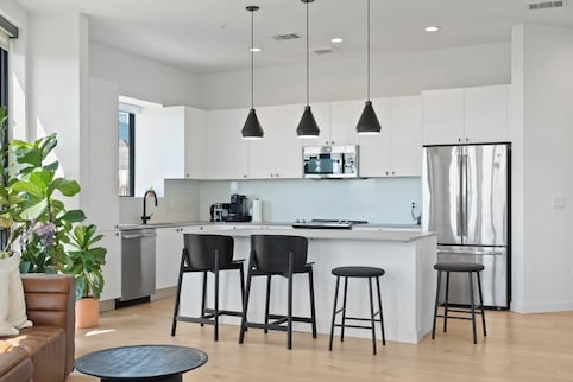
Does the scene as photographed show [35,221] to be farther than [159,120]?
No

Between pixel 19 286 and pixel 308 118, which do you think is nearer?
pixel 19 286

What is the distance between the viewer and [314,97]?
832cm

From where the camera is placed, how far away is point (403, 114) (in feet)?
24.2

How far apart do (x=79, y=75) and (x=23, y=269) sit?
202 cm

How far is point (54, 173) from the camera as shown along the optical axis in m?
5.39

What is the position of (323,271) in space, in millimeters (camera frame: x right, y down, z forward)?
(337, 723, 5511)

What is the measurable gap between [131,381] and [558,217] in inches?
212

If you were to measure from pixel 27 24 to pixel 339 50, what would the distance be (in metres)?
3.59

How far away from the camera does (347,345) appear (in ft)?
16.4

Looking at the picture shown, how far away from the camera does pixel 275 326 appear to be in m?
5.03

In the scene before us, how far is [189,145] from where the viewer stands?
8.18 metres

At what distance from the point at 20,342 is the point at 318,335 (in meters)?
2.71

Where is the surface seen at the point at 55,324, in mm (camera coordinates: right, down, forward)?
(-1476, 853, 3863)

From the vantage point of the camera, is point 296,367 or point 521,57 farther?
point 521,57

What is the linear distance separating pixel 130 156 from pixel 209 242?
3.44m

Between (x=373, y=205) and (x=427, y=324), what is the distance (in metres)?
2.60

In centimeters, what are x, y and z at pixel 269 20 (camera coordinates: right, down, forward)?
(-18, -175, 632)

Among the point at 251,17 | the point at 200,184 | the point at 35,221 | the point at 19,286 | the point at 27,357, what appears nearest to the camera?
the point at 27,357

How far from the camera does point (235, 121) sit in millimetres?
8366

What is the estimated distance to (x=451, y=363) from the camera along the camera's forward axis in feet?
14.7

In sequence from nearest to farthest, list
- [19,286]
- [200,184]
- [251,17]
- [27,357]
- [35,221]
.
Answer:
[27,357]
[19,286]
[35,221]
[251,17]
[200,184]

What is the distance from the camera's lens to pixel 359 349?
4904 millimetres
